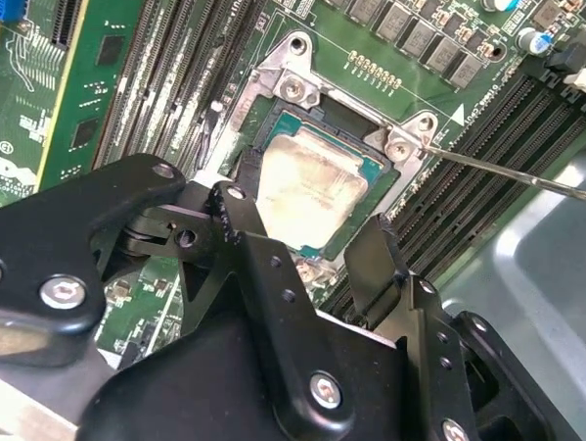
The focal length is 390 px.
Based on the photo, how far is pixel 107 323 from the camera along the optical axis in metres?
0.20

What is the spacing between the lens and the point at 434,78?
0.14 meters

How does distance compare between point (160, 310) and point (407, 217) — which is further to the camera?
point (160, 310)

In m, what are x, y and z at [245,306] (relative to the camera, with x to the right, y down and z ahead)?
(-0.010, 0.018, 0.079)

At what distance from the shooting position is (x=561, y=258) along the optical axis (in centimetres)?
15.1

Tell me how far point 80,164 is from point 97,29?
52mm

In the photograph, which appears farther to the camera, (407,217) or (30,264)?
(407,217)

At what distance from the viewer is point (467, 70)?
13.4cm

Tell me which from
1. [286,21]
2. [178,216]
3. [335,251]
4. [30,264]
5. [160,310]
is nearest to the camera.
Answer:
[30,264]

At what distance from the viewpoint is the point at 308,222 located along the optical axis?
6.37 inches

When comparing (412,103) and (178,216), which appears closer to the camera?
(178,216)

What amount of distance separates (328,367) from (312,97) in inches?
4.00

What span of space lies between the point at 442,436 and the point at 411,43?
0.12 metres

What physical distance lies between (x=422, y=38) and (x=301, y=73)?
4.1 cm

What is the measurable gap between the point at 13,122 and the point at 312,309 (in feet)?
0.46

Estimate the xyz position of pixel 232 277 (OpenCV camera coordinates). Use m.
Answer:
(-0.014, 0.013, 0.090)

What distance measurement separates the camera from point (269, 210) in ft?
0.52

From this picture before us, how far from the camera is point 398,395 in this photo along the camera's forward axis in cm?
7.8

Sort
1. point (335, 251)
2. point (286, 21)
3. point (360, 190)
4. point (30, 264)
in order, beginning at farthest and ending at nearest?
point (335, 251)
point (360, 190)
point (286, 21)
point (30, 264)

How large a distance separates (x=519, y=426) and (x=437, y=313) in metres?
0.03

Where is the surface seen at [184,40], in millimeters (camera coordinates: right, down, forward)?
(-36, -60, 130)

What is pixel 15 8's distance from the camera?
12.0 centimetres

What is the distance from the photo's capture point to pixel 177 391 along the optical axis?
5.6cm
